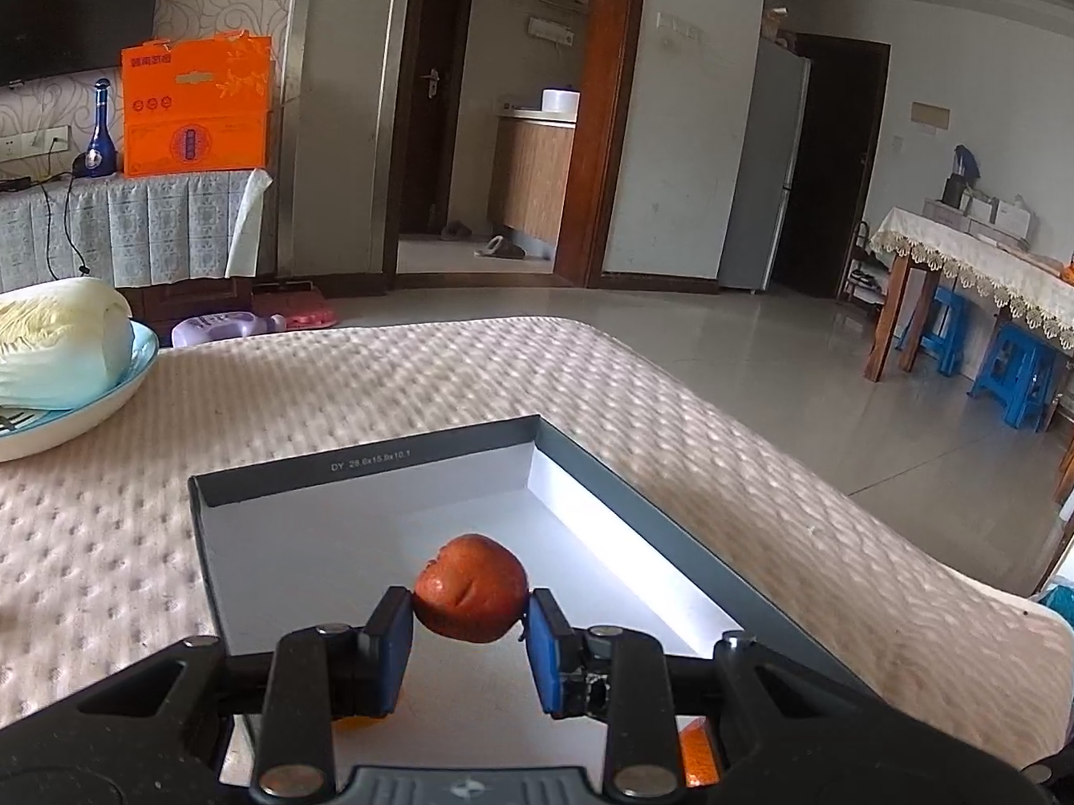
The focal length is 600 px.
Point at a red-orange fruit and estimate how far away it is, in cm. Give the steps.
Location: (472, 586)
Edges: (440, 635), (505, 548)
Span in pixels = √((505 − 440)² + (635 − 548)²) = 109 px
Real span ≈ 2.8 cm
Distance = focal length × real span ÷ span in pixels = 600 × 2.8 ÷ 109 = 15.4 cm
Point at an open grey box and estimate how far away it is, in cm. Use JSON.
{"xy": [360, 474], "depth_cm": 26.2}
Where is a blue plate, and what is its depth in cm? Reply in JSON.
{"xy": [31, 434], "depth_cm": 26.4}
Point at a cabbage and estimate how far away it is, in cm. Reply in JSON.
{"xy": [15, 345], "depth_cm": 28.0}
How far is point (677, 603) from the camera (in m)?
0.229
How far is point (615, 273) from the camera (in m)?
2.633
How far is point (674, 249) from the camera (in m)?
2.710
